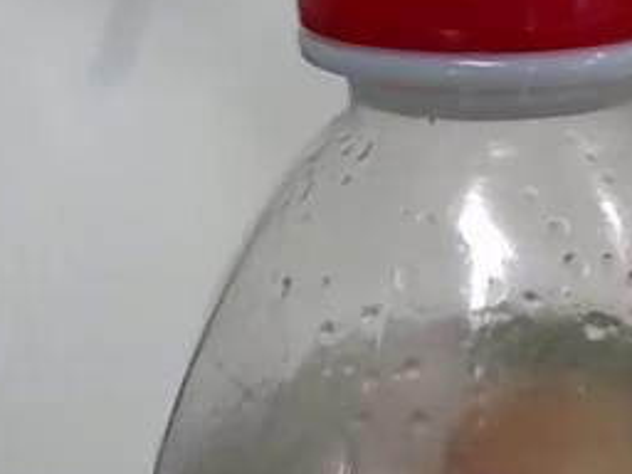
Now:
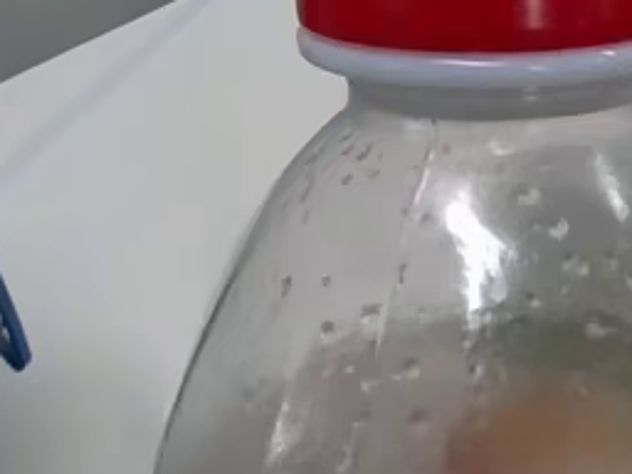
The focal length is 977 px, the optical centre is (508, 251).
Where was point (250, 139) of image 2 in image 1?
out of view
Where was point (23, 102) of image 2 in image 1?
out of view
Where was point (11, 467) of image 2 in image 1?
out of view
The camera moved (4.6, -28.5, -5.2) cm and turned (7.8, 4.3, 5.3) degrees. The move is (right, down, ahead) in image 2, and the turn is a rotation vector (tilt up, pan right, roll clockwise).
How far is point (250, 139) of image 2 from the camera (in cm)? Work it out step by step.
In image 1: out of view, so can't triangulate
Depth by eye ≈ 72.7 cm
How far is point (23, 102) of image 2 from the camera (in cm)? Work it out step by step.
In image 1: out of view, so can't triangulate
Depth by eye ≈ 77.6 cm
